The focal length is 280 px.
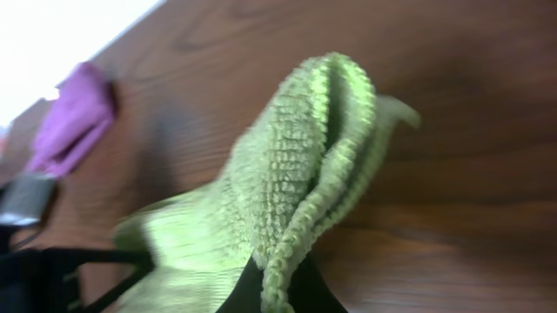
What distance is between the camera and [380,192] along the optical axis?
165mm

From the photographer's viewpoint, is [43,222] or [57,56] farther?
[57,56]

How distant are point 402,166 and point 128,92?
14.72 inches

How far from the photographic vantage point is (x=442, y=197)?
0.481ft

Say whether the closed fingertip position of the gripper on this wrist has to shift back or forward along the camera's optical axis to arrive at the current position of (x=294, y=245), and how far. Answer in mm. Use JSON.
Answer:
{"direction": "back", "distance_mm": 18}

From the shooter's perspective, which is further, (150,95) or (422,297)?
(150,95)

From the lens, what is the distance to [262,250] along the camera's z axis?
80 mm

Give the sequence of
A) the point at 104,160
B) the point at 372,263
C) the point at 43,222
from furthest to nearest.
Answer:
1. the point at 104,160
2. the point at 43,222
3. the point at 372,263

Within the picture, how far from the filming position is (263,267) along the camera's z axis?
2.89 inches

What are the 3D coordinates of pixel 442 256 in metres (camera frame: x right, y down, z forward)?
(0.083, 0.050, 0.140)

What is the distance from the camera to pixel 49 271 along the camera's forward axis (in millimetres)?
199

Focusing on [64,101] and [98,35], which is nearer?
[64,101]

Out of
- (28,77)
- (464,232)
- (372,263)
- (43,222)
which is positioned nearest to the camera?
(464,232)

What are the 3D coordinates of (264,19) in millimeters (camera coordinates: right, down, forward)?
(-11, -128, 266)

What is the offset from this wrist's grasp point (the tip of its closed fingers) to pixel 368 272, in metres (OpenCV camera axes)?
(0.052, 0.031, 0.063)

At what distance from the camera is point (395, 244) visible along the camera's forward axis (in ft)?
0.504

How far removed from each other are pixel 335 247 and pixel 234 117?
142 millimetres

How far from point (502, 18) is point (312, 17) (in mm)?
128

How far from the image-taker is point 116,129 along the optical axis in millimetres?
386

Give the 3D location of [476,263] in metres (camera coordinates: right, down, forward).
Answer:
(0.095, 0.051, 0.132)

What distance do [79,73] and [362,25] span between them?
0.409 metres

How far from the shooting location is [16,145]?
2.209 ft

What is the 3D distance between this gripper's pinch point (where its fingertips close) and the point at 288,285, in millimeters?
30

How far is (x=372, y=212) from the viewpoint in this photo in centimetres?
16.5

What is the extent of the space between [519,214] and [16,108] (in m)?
0.987

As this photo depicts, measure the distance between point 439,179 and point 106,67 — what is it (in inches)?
20.11

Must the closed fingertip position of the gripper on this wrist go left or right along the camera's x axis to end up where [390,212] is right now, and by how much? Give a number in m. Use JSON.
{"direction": "right", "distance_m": 0.065}
